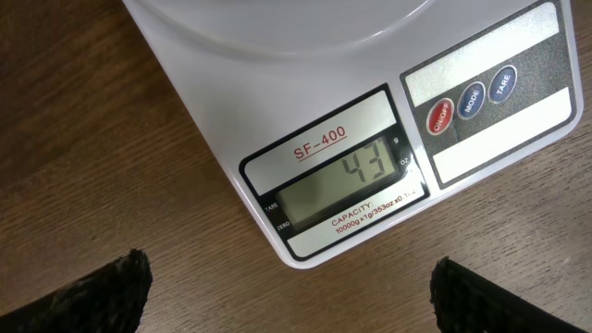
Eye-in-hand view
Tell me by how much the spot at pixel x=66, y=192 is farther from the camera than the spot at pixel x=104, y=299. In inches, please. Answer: 2.6 inches
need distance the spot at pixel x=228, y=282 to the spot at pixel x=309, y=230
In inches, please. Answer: 2.2 inches
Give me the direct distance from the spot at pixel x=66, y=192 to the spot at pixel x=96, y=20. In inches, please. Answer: 3.1 inches
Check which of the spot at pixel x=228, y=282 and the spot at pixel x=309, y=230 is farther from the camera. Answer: the spot at pixel x=228, y=282
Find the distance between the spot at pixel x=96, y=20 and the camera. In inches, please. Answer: 5.0 inches
